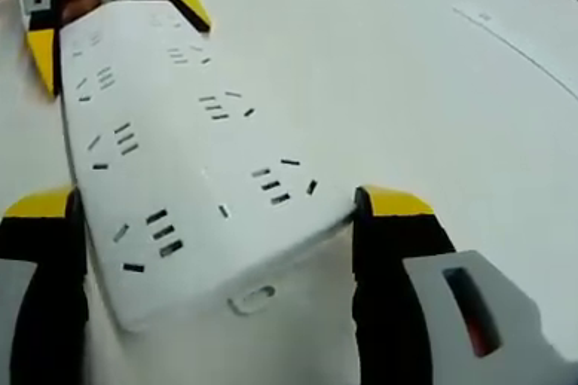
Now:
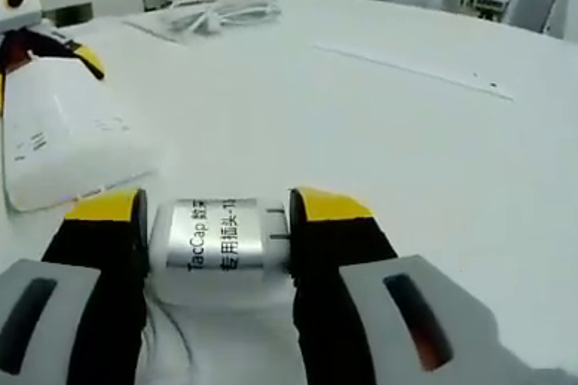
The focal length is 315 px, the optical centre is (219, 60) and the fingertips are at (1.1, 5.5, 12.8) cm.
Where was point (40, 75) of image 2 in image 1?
[117, 29]
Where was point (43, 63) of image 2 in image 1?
[120, 9]
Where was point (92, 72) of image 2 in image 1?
[192, 22]
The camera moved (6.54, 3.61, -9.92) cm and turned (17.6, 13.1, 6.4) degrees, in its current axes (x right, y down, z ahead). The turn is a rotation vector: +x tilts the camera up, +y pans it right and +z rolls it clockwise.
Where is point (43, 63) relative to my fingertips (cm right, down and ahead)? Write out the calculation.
In image 1: (120, 9)
Lens distortion: large, but it has little effect on this depth
Without the rotation = (120, 9) rotated by (-17.6, -13.1, -6.4) degrees = (32, 124)
Shift in y = 124 - 63 = 61 px
Pixels from centre = 124 - 60 = 64 px
Depth = (focal length * move down - pixels from centre * move ahead) / shift = (315 * 3.61 - 64 * (-9.92)) / 61 = (1137.15 - (-634.88)) / 61 = 1772.03 / 61 = 29.0 cm
Right of the camera ~ -18.2 cm
Down from the camera ~ 0.3 cm
Offset = (right, down, depth) - fingertips = (-18.2, 0.3, 29.0) - (1.1, 5.5, 12.8) = (-19.3, -5.2, 16.2) cm
Between the fingers? no
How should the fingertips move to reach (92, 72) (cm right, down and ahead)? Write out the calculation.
In image 1: (192, 22)
Lens distortion: small
Without the rotation = (192, 22) rotated by (-17.6, -13.1, -6.4) degrees = (117, 128)
Shift in y = 128 - 72 = 56 px
Pixels from centre = 128 - 60 = 68 px
Depth = (focal length * move down - pixels from centre * move ahead) / shift = (315 * 3.61 - 68 * (-9.92)) / 56 = (1137.15 - (-674.56)) / 56 = 1811.71 / 56 = 32.4 cm
Right of the camera ~ -13.9 cm
Down from the camera ~ 1.3 cm
Offset = (right, down, depth) - fingertips = (-13.9, 1.3, 32.4) - (1.1, 5.5, 12.8) = (-15.0, -4.2, 19.6) cm
Between the fingers? no
